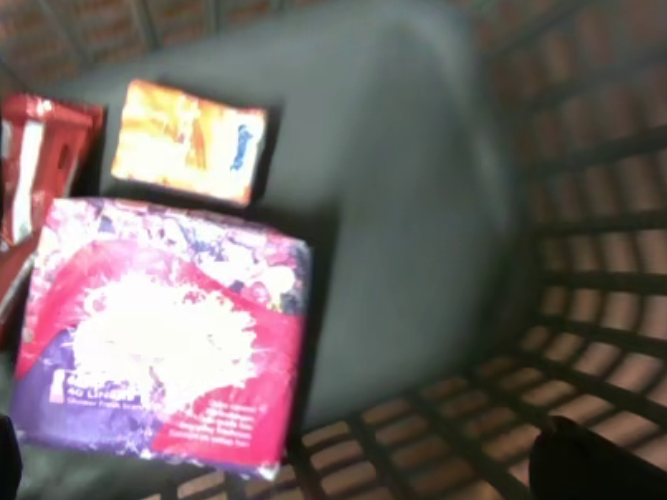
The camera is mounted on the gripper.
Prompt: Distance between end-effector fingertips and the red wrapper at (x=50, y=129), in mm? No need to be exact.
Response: approx. 244mm

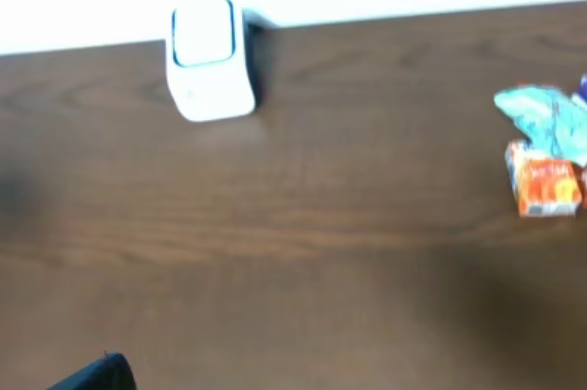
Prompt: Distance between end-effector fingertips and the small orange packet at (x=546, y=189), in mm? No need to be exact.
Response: approx. 375mm

